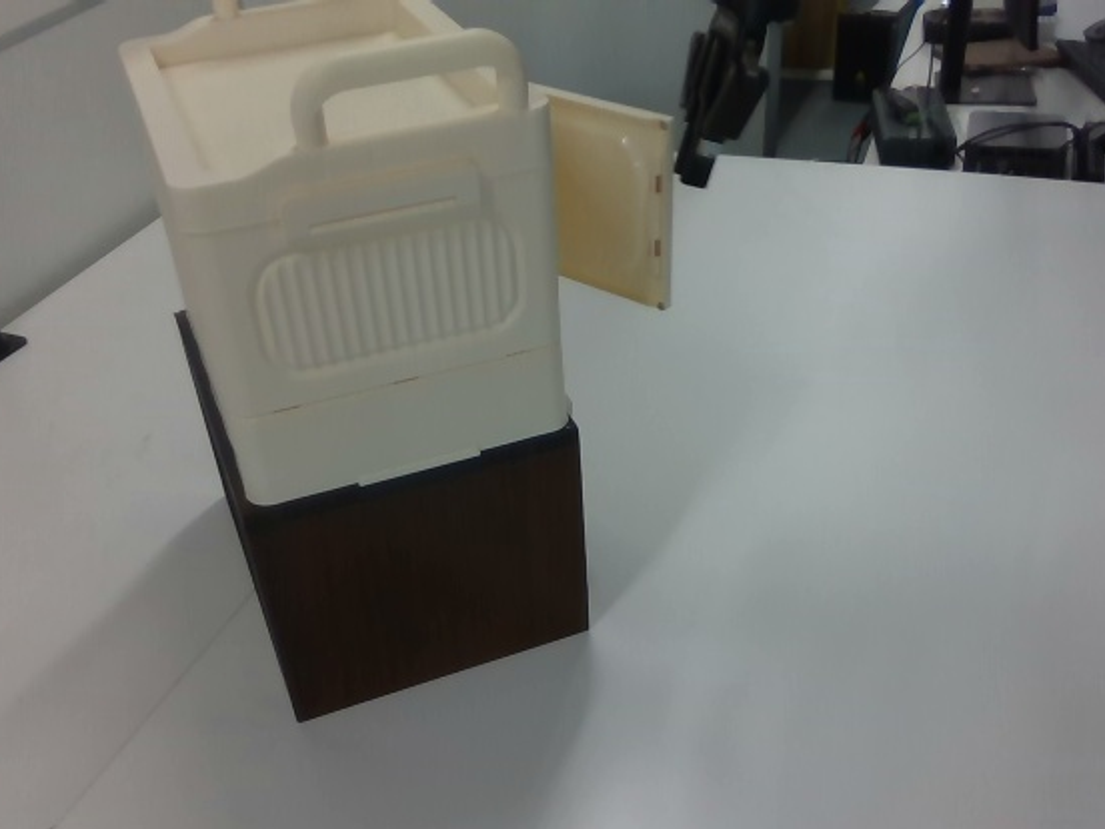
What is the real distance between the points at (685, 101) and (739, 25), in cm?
9.6
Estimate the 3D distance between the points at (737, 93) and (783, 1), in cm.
7.1
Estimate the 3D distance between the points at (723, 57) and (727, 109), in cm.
4.2
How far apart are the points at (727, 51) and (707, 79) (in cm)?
2.5
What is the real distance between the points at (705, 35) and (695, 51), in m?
0.044
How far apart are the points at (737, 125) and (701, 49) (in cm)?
7.2
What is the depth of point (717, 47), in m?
0.880
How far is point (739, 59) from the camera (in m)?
0.867
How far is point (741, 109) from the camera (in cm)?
87.0
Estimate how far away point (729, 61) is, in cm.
87.2
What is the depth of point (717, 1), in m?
0.859
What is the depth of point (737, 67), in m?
0.845
